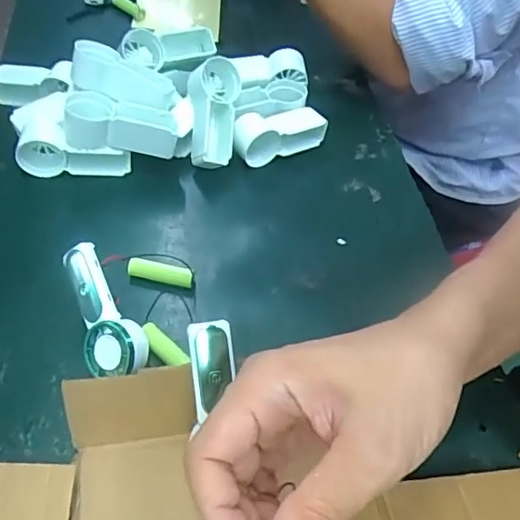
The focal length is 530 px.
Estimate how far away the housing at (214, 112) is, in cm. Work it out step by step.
Edge pixels: (213, 56), (213, 168)
Actual size ≈ 10.0 cm
Size in pixels = 168 - 56 = 112 px
Distance from the camera = focal length * actual size / size in pixels = 530 * 10.0 / 112 = 47.3 cm
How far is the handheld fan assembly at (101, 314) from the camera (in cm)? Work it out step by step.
Edge pixels: (91, 242), (122, 375)
Actual size ≈ 8.9 cm
Size in pixels = sqrt((122 - 91)^2 + (375 - 242)^2) = 137 px
Distance from the camera = focal length * actual size / size in pixels = 530 * 8.9 / 137 = 34.4 cm
